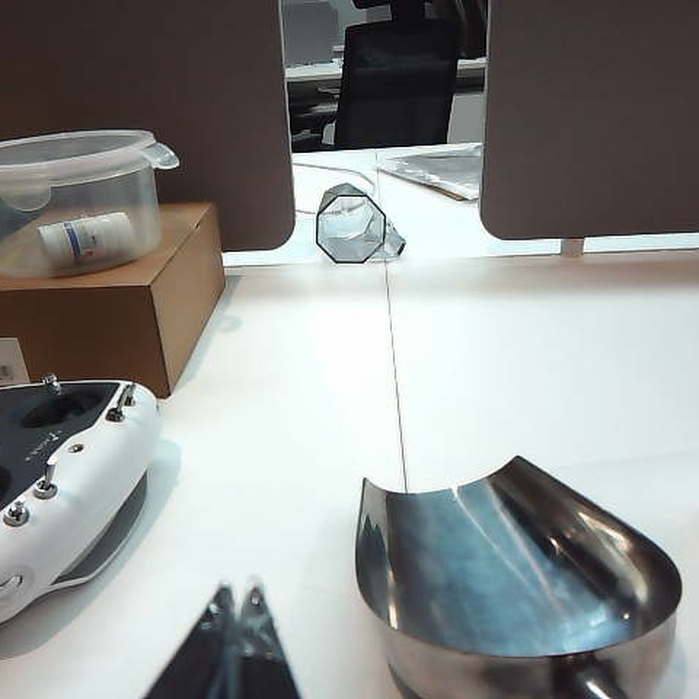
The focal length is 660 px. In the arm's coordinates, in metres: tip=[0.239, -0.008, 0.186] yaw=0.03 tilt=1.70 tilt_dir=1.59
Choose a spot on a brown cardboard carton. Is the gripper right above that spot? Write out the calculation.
Brown cardboard carton: pixel (76, 313)
Going straight down, the gripper lands: below the image
Error right in the image ≈ -0.158 m
Error up in the image ≈ 0.372 m
Image right, in the arm's axes = (cos(yaw), sin(yaw)) = (cos(0.03), sin(0.03)) = (1.000, 0.030)
Image up, in the arm's axes = (-sin(yaw), cos(yaw)) = (-0.030, 1.000)
Move = error right × image right + error up × image up = -0.158 × (1.000, 0.030) + 0.372 × (-0.030, 1.000) = (-0.169, 0.367) m
New position = tip + move = (0.239, -0.008) + (-0.169, 0.367) = (0.070, 0.359) m
Length of the move = √((-0.169)² + 0.367²) = 0.404 m
Lined up (within 0.02 m)? 0.404 ≥ 0.02, so no
